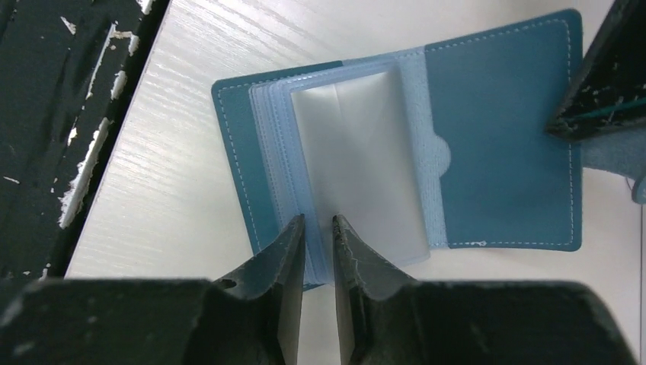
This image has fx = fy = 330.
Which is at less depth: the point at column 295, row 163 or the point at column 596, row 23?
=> The point at column 295, row 163.
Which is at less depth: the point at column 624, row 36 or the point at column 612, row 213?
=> The point at column 624, row 36.
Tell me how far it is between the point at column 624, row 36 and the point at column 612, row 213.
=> Around 161 mm.
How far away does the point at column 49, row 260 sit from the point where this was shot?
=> Around 132 mm.
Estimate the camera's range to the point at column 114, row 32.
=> Around 126 mm.
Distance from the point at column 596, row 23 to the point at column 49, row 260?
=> Around 301 mm.
